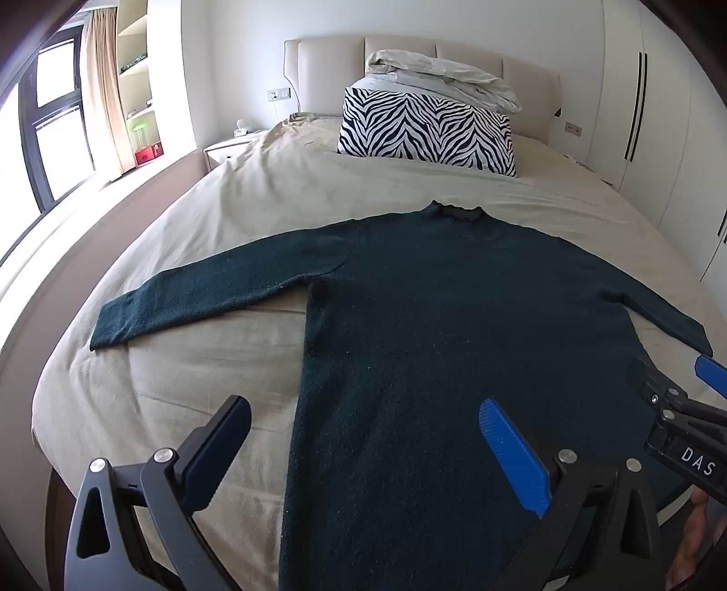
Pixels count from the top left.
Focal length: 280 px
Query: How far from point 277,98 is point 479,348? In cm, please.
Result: 217.2
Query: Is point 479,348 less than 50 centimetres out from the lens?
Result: yep
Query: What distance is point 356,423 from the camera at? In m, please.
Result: 0.227
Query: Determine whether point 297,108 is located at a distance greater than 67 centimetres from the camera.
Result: yep
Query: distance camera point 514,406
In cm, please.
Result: 23.2
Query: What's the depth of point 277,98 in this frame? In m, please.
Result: 1.514
